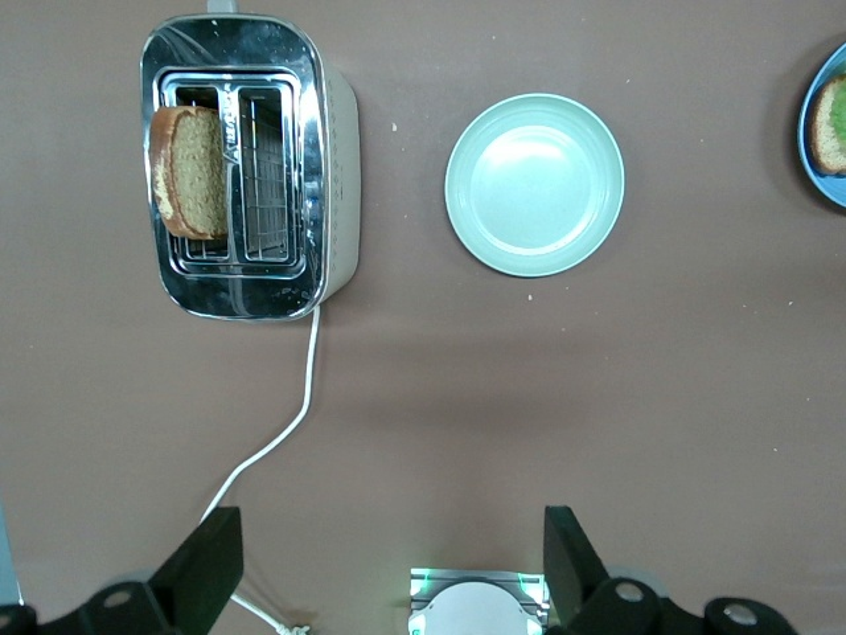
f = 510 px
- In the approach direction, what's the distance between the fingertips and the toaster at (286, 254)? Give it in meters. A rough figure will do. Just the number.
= 0.29
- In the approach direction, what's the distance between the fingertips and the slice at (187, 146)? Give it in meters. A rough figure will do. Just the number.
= 0.25
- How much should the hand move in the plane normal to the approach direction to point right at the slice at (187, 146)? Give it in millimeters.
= left 179; up 180
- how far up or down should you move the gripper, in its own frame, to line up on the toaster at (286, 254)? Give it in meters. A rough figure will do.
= up 0.10
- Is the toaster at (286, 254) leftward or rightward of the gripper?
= left
